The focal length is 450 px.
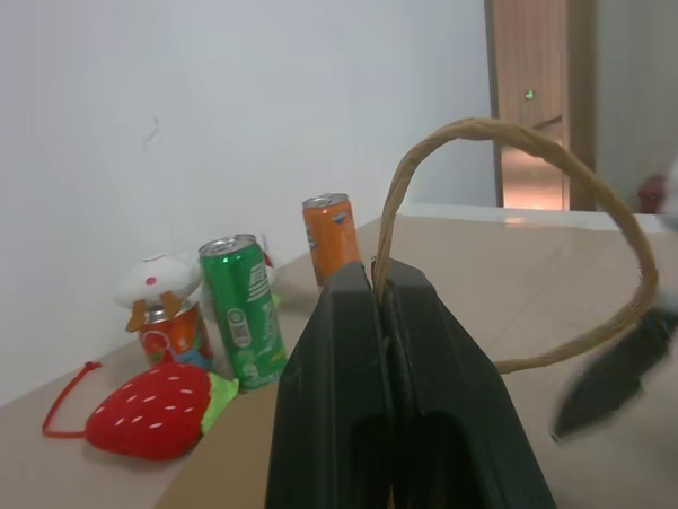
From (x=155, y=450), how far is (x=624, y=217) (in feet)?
1.18

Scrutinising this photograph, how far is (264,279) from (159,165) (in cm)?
26.5

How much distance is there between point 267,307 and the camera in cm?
41.2

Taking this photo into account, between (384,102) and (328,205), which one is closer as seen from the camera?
(328,205)

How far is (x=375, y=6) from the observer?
0.83 meters

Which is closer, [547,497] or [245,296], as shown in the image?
[547,497]

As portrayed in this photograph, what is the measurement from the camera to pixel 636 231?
8.7 cm

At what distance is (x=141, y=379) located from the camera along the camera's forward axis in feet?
1.23

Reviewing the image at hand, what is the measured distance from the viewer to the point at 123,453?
350 millimetres

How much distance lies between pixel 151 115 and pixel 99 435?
1.259 ft

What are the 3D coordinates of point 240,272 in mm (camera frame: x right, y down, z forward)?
(-87, 16, 394)

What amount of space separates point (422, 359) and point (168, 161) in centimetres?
58.0

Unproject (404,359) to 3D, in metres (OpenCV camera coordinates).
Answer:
(0.009, 0.015, 0.063)

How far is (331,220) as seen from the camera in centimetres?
49.6

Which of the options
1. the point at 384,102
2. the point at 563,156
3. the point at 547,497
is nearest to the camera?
the point at 547,497

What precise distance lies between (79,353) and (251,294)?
0.883 ft

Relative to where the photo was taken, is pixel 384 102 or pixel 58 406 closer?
pixel 58 406

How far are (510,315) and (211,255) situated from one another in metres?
0.31

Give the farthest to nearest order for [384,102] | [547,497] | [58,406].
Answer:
1. [384,102]
2. [58,406]
3. [547,497]

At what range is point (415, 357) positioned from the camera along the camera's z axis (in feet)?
0.21

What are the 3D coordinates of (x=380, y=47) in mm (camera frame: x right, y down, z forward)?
(79, -396, 848)

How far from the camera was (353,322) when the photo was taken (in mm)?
69

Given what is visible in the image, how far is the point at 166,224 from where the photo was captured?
1.900 feet
